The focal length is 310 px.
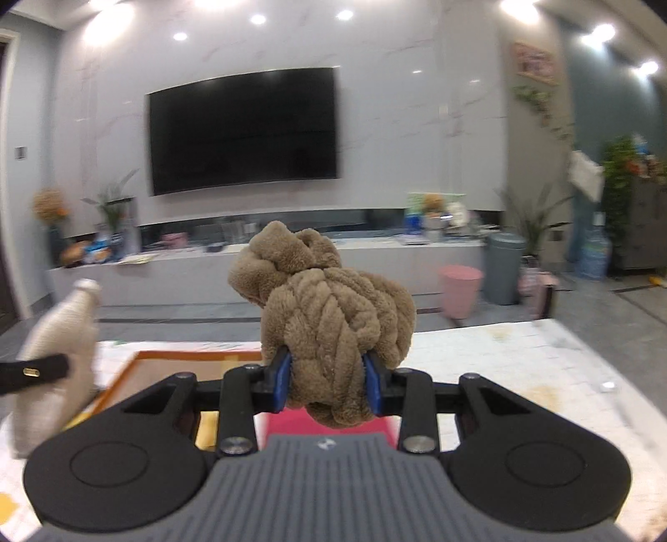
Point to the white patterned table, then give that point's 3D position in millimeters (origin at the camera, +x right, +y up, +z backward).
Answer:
(500,363), at (320, -155, -508)

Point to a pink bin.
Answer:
[461, 290]

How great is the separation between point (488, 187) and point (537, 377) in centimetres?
176.2

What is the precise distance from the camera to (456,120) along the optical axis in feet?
5.540

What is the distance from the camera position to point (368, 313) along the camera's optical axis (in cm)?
13.1

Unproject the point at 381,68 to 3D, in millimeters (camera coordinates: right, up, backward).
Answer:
(309, 1300, -1559)

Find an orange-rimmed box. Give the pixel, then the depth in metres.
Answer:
[167, 357], 0.380 metres

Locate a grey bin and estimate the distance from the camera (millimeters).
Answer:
(507, 267), 1550 millimeters

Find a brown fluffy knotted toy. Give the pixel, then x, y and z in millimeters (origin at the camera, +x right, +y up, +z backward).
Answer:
(334, 309), at (1, -11, -126)

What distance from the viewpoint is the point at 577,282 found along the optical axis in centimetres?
183.7

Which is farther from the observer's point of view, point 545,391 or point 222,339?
point 222,339

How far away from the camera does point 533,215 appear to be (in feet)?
6.291

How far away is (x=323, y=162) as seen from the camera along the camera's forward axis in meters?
1.667

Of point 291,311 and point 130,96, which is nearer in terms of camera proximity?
point 291,311

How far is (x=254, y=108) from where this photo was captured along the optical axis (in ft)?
5.019

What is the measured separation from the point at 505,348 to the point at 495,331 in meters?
0.069

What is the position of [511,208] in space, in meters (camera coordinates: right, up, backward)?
(1.280, 0.516, -1.895)

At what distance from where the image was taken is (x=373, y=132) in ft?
5.594

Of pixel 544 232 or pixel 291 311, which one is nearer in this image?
pixel 291 311

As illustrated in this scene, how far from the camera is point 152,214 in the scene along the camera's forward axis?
1780 mm

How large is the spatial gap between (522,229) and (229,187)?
1972 millimetres

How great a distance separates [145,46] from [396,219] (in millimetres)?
2122
